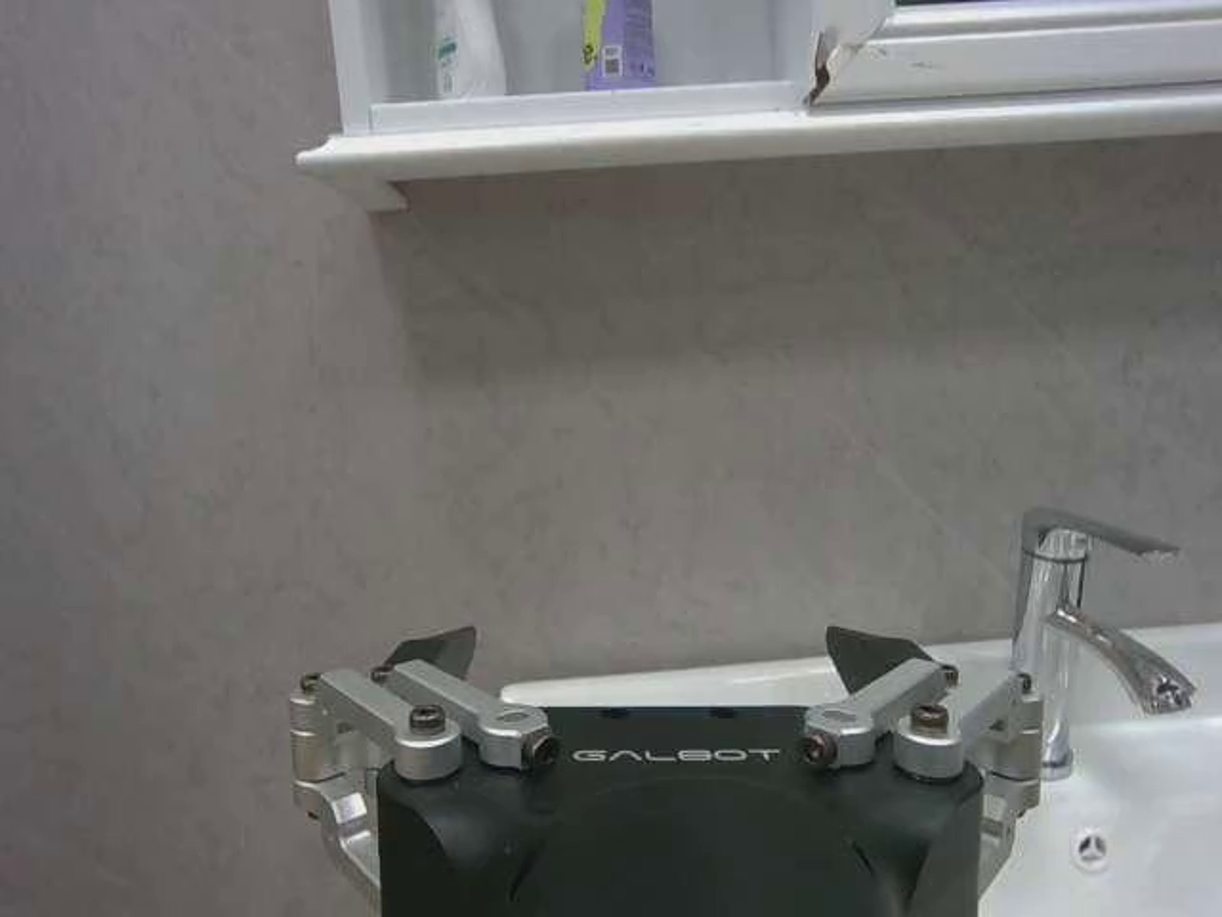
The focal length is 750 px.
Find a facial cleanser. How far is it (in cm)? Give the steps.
Location: (466, 48)
Edge pixels: (436, 50), (501, 47)
Apparent size = √((501 − 436)² + (50 − 47)²) = 65 px
Real size ≈ 4.0 cm
Depth = focal length × real size ÷ apparent size = 750 × 4.0 ÷ 65 = 46.2 cm
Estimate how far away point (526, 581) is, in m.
0.594
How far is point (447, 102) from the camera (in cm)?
44.3
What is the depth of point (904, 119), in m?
0.431
